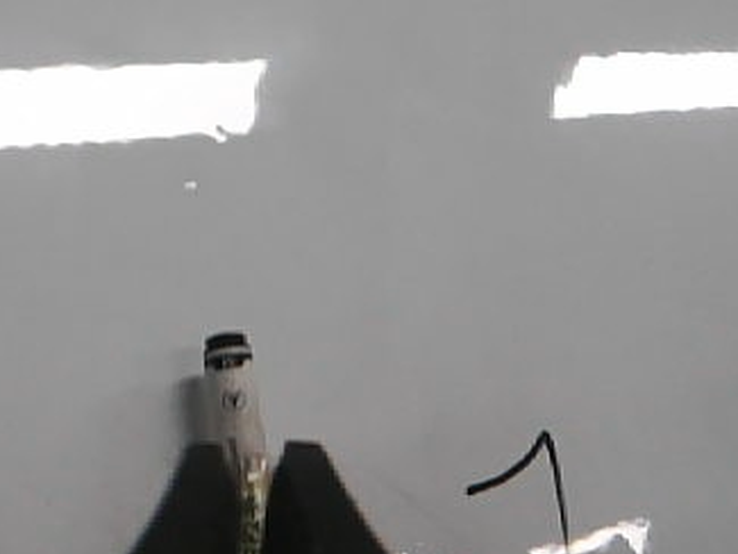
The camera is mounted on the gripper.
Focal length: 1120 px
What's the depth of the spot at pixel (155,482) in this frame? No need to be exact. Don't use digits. thirty-four centimetres
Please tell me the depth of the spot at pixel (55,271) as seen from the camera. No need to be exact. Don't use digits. thirty-four centimetres
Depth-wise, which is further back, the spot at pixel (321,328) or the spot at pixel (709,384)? the spot at pixel (709,384)
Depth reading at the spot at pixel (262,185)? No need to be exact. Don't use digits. thirty-nine centimetres
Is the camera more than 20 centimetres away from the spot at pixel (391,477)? yes
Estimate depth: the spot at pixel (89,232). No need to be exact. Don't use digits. thirty-five centimetres
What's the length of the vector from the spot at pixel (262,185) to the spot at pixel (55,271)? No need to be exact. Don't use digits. eight centimetres
